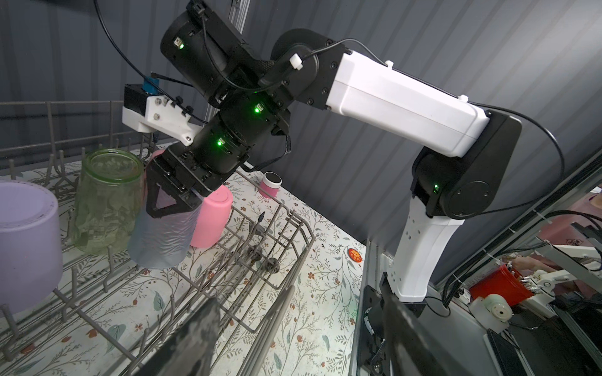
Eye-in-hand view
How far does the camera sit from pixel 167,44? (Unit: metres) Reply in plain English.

Pixel 167,44 appears at a camera distance of 0.20 m.

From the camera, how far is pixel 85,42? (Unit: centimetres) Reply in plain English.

Pixel 85,42 sits 41 cm from the camera.

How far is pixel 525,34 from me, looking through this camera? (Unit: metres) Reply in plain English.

The z-distance from the camera to pixel 525,34 is 0.47 m.

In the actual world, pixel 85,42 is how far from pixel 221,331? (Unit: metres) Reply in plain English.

Straight-line distance, pixel 85,42 to pixel 221,331: 0.57 m.

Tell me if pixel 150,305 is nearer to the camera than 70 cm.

yes

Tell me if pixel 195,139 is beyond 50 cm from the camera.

no

